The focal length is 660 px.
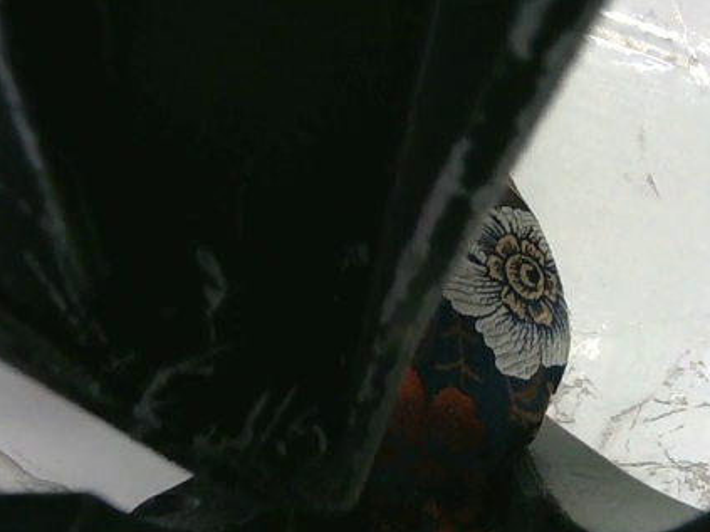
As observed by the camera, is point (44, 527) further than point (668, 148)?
No

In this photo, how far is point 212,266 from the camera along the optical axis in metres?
0.050

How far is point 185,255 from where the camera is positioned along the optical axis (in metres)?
0.050

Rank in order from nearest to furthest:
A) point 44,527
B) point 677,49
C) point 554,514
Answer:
point 44,527, point 554,514, point 677,49

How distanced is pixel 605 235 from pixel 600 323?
2.2cm

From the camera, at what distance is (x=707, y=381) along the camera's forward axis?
161 millimetres

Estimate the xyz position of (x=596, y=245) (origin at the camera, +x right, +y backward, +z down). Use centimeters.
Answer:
(5.7, -15.2, -0.5)

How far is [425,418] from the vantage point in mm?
83

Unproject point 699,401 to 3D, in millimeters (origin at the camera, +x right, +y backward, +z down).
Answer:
(90, -163, 36)

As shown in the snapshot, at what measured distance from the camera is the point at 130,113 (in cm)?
4.3

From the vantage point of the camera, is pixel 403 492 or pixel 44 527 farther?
pixel 403 492

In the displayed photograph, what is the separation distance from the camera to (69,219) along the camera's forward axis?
0.152ft

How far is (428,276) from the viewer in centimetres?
4.7

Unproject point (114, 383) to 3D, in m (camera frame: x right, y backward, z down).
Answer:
(-0.019, -0.055, 0.010)

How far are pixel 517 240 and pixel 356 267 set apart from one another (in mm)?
49

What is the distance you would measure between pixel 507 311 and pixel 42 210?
0.059 meters

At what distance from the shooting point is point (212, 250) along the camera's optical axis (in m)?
0.050

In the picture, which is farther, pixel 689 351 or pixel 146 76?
pixel 689 351

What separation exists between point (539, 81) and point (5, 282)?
0.127ft

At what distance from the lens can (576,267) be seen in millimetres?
153

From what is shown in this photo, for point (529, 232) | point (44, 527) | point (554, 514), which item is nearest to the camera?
point (44, 527)

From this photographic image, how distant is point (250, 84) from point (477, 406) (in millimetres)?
55
